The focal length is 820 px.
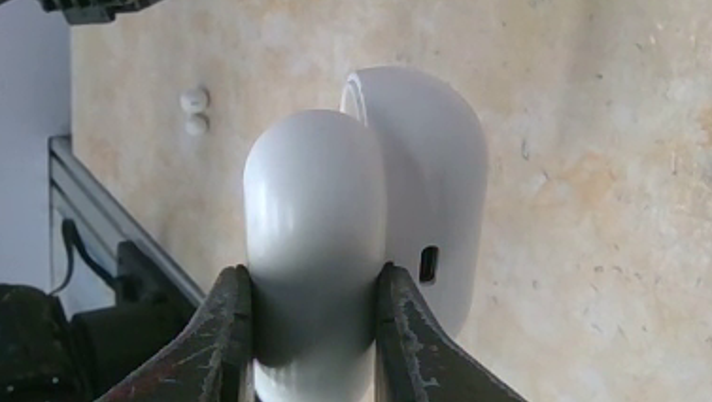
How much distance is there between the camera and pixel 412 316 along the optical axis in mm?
116

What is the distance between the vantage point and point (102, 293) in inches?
27.20

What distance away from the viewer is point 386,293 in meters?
0.13

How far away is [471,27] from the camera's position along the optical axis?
0.29m

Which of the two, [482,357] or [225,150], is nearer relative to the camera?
[482,357]

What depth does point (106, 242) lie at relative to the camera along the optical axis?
2.177 feet

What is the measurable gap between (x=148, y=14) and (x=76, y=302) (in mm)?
341

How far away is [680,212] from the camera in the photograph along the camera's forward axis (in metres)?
0.23

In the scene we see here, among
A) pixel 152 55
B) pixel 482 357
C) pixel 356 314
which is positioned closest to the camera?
pixel 356 314

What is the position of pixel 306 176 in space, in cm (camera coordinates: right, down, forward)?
(-0.8, -0.4, 12.7)

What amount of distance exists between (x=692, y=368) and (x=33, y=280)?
0.72 m

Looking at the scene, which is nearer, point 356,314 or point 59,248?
point 356,314

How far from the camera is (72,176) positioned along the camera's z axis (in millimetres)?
725

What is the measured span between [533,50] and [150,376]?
0.21 m

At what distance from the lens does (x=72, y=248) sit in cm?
70.8

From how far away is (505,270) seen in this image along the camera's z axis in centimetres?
29.8

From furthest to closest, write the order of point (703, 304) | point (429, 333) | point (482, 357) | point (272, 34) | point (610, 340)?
point (272, 34) → point (482, 357) → point (610, 340) → point (703, 304) → point (429, 333)

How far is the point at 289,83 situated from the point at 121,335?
0.718 feet

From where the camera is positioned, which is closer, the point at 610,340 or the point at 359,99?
the point at 359,99

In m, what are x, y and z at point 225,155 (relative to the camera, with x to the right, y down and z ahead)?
(-0.076, -0.027, 0.474)

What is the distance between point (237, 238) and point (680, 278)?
28.9 centimetres

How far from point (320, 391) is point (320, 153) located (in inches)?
1.73

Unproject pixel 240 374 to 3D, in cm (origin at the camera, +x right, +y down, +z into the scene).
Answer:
(-1.3, 2.0, 9.5)
